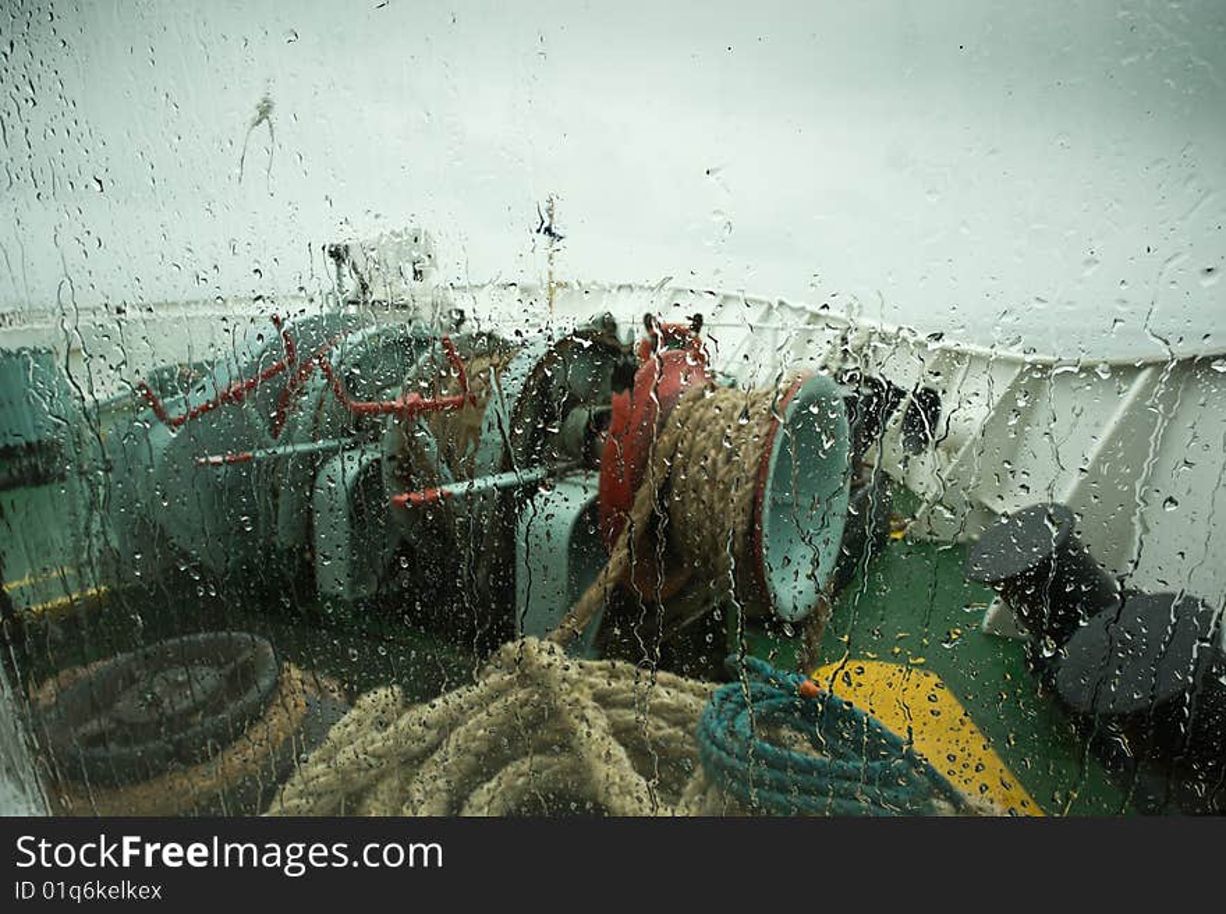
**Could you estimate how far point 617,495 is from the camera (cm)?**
318 cm.

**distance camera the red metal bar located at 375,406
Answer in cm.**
322 cm.

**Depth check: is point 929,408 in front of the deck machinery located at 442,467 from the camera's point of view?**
Yes.

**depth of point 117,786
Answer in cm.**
314 cm.

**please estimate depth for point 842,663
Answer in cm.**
283 cm.

